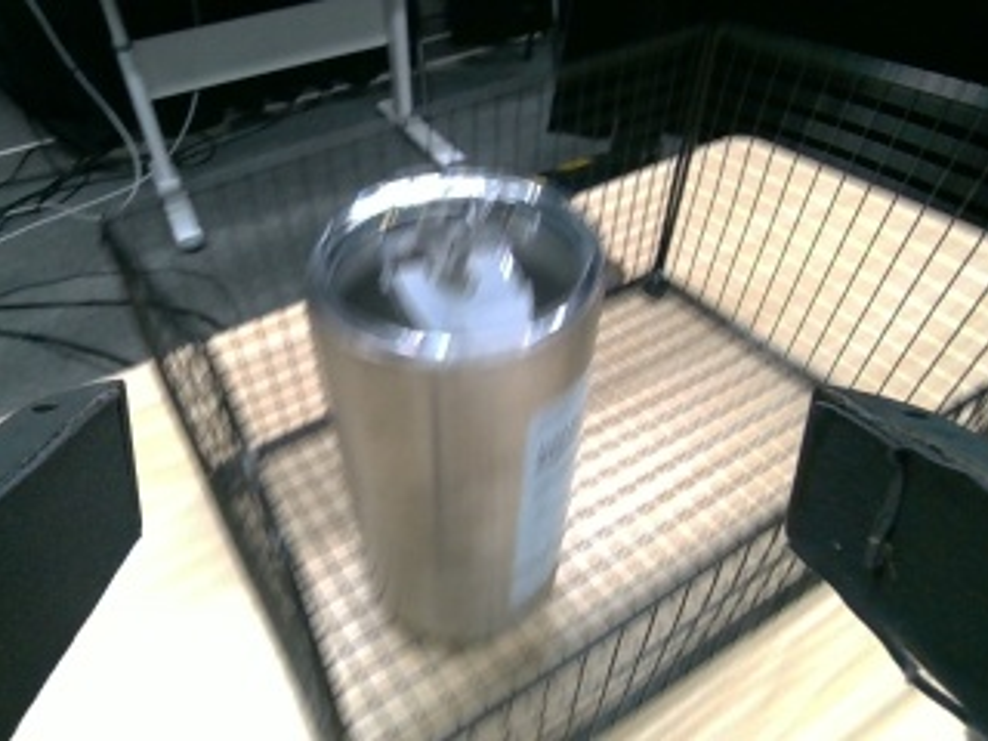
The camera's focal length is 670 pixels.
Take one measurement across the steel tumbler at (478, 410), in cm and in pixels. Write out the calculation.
Real size ~ 7.9 cm
Edges: (324, 384), (579, 427)
Size in pixels = sqrt((579 - 324)**2 + (427 - 384)**2) = 259 px
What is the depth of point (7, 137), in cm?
196.7
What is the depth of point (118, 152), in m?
1.985
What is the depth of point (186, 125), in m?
1.974
